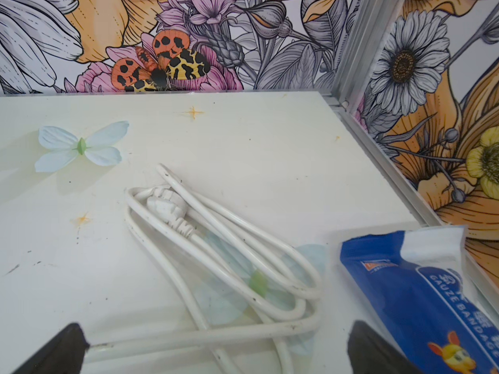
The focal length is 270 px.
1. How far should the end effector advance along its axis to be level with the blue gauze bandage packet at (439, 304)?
roughly 5.5cm
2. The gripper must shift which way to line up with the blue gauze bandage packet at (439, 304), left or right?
right
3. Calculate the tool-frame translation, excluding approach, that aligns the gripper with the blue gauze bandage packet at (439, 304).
right 13.8cm; down 5.0cm
